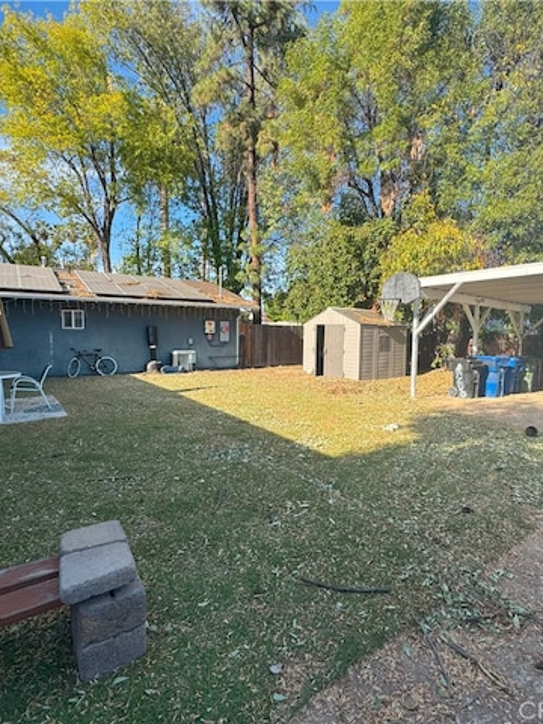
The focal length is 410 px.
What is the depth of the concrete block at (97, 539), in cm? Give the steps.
Edges: (59, 544), (124, 530)
Actual size ≈ 33.0 cm
Size in pixels = sqrt((124 - 59)^2 + (544 - 530)^2) = 66 px
Depth = focal length * actual size / size in pixels = 410 * 33.0 / 66 = 205.0 cm
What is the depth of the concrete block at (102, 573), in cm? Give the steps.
Edges: (58, 583), (135, 561)
Actual size ≈ 34.0 cm
Size in pixels = sqrt((135 - 58)^2 + (583 - 561)^2) = 80 px
Depth = focal length * actual size / size in pixels = 410 * 34.0 / 80 = 174.2 cm
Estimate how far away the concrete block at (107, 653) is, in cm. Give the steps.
Edges: (77, 668), (147, 641)
Actual size ≈ 32.1 cm
Size in pixels = sqrt((147 - 77)^2 + (668 - 641)^2) = 75 px
Depth = focal length * actual size / size in pixels = 410 * 32.1 / 75 = 175.5 cm
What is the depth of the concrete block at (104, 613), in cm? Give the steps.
Edges: (71, 631), (146, 599)
Actual size ≈ 34.6 cm
Size in pixels = sqrt((146 - 71)^2 + (631 - 599)^2) = 82 px
Depth = focal length * actual size / size in pixels = 410 * 34.6 / 82 = 173.0 cm
